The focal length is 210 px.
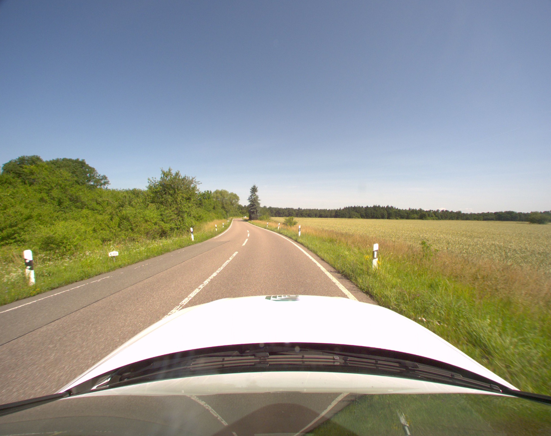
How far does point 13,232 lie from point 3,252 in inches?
198

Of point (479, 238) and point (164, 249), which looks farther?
point (479, 238)

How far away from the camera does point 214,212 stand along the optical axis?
70.6 metres

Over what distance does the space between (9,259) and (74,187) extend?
21373 mm

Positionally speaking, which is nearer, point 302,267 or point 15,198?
point 302,267

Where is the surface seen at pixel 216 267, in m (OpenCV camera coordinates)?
(-2.03, 1.60, 6.60)

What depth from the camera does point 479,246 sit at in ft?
43.0

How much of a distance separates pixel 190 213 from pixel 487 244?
24.9 meters

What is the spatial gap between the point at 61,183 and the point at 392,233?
38.5 meters

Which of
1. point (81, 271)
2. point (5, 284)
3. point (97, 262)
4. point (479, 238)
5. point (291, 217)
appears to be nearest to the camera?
point (5, 284)

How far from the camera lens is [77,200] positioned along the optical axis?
24358 millimetres

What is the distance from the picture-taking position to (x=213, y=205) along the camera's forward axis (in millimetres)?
73396

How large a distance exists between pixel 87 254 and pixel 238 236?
35.0 ft

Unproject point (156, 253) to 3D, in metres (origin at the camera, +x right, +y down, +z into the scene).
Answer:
(-5.73, 1.69, 9.59)

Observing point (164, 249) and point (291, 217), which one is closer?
point (164, 249)

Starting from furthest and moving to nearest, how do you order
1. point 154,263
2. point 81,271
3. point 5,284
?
point 154,263, point 81,271, point 5,284

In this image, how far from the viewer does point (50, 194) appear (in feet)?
78.2

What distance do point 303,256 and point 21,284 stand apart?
7.88 meters

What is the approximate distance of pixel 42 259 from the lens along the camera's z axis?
23.2 feet

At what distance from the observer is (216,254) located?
9159 mm

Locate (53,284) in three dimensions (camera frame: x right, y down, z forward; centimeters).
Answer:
(-569, 169, 520)

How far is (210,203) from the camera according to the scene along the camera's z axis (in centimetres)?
7265

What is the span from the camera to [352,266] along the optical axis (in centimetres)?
524
